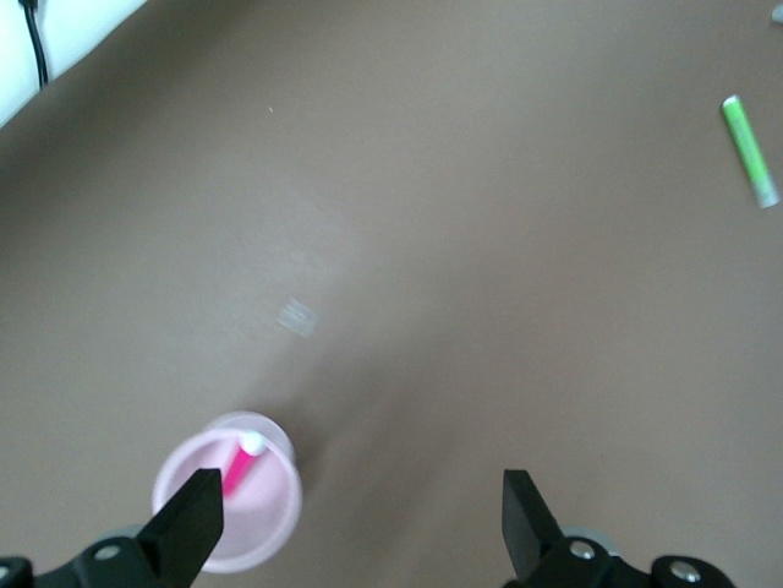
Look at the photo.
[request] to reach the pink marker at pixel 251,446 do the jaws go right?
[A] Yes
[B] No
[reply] [B] No
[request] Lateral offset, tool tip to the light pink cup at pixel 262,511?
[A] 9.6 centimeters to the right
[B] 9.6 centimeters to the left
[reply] [B] 9.6 centimeters to the left
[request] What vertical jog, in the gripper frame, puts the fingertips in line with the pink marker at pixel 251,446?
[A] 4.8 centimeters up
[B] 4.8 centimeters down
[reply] [B] 4.8 centimeters down
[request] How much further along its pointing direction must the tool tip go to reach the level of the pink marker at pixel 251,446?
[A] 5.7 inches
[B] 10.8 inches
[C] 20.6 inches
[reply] [A] 5.7 inches
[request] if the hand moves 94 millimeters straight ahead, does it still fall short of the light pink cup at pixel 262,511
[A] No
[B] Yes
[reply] [B] Yes
